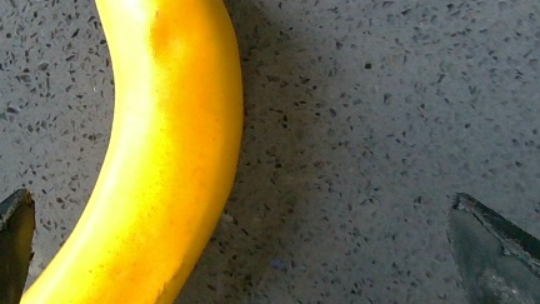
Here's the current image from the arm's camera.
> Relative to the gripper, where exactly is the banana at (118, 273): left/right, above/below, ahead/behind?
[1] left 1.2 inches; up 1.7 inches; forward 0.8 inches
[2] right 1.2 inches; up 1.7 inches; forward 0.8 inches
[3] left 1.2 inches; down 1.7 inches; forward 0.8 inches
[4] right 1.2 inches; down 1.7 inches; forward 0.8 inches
3
